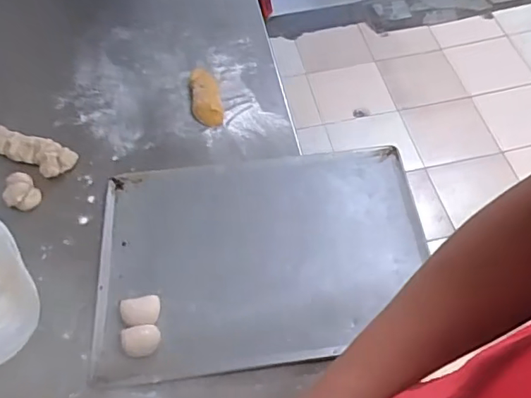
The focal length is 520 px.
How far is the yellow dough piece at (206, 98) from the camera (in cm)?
88.8
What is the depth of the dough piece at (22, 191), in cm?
79.3
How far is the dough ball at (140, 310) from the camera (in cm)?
67.3
